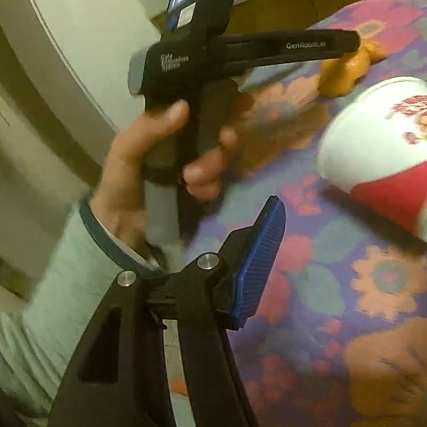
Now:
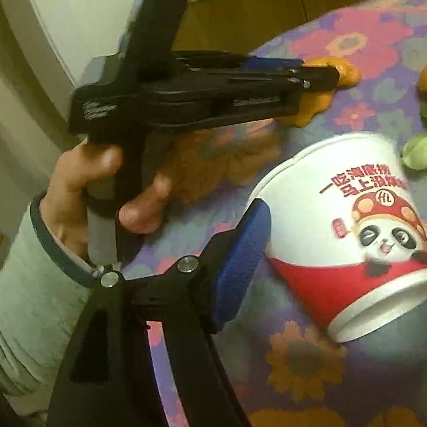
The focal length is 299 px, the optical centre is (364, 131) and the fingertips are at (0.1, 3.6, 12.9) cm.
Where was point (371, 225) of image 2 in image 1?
out of view
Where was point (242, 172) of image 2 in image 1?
[298, 138]
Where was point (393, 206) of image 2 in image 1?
out of view
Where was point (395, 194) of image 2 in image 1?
out of view
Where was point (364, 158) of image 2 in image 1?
[414, 92]
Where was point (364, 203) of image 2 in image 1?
[424, 118]
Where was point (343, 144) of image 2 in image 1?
[393, 85]
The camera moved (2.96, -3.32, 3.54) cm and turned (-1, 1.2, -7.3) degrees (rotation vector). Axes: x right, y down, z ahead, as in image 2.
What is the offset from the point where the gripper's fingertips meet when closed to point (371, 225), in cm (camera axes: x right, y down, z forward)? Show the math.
In image 1: out of view, so can't triangulate
Depth ≈ 10.7 cm
Right of the camera = (x - centre x) × depth / focal length = (371 - 364) × 10.7 / 299 = 0.3 cm
Down from the camera = (y - centre y) × depth / focal length = (225 - 131) × 10.7 / 299 = 3.4 cm
From the fingertips = (right, down, depth) - fingertips = (0.3, 3.4, 10.7) - (0.1, 3.6, 12.9) = (0.2, -0.2, -2.2) cm
Between the fingers? yes
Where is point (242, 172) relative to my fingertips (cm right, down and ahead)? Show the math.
In image 1: (298, 138)
Lens distortion: too large to triangulate
Depth ≈ 19.4 cm
Right of the camera ≈ -8.5 cm
Down from the camera ≈ 2.9 cm
From the fingertips = (right, down, depth) - fingertips = (-8.5, 2.9, 19.4) - (0.1, 3.6, 12.9) = (-8.6, -0.7, 6.5) cm
Between the fingers? no
